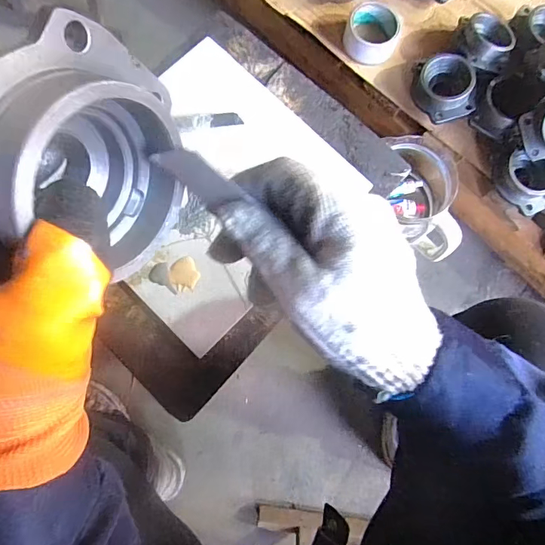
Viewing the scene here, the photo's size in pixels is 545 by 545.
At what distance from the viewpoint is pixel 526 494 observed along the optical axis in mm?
215

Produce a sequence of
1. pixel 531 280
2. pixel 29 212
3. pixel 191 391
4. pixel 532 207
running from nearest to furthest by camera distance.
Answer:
pixel 29 212 < pixel 191 391 < pixel 532 207 < pixel 531 280

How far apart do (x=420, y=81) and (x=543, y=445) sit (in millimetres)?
696

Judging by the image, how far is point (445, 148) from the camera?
77.1 centimetres

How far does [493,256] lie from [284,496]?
1.991 feet

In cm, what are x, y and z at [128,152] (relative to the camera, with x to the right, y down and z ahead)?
(-6.9, -5.8, 20.8)

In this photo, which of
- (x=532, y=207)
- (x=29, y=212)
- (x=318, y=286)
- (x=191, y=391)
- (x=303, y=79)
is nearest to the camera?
(x=29, y=212)

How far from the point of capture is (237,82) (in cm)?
58.6

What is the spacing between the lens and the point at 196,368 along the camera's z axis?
1.682 ft

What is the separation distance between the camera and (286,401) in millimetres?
771

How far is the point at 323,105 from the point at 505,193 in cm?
36.9

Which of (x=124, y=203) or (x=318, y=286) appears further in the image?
(x=124, y=203)

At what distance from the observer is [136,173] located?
0.703ft

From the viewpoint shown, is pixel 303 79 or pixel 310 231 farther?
pixel 303 79

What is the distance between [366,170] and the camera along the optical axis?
0.57 meters

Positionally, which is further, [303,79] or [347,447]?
[347,447]

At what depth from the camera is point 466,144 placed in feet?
2.52

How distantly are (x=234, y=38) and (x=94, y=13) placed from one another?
46.7cm

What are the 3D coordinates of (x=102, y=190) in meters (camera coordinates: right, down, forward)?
(-0.085, -0.041, 0.216)

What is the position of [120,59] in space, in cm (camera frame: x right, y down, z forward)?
(-6.6, -9.3, 18.8)

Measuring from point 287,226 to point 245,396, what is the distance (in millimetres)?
632

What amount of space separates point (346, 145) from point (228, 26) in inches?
9.49

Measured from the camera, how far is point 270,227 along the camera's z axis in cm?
20.4
